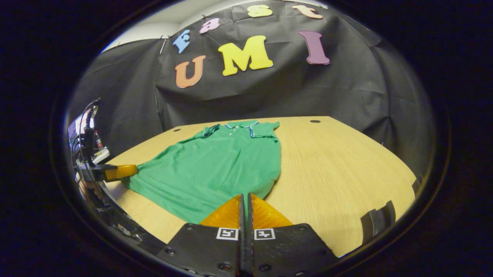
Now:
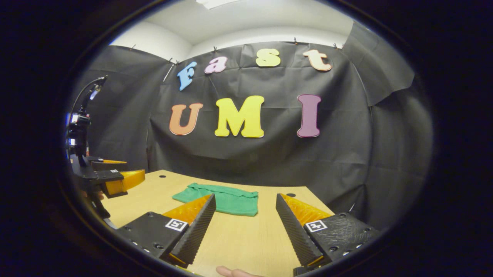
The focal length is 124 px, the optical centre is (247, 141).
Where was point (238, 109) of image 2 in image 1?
[241, 48]
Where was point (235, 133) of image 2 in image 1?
[243, 68]
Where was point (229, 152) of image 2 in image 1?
[242, 88]
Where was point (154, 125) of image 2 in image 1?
[160, 89]
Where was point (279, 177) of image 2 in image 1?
[299, 107]
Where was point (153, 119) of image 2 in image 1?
[159, 84]
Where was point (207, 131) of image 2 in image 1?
[215, 75]
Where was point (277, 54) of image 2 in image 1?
[267, 8]
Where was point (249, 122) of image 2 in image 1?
[255, 56]
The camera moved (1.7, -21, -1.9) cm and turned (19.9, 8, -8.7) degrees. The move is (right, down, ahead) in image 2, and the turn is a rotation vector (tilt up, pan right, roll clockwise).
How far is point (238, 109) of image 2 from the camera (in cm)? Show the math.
Same point in image 1: (241, 48)
Lens distortion: too large to triangulate
Depth by eye ≈ 81.5 cm
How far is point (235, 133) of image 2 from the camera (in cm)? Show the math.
Same point in image 1: (243, 68)
Lens distortion: too large to triangulate
Depth by eye ≈ 80.7 cm
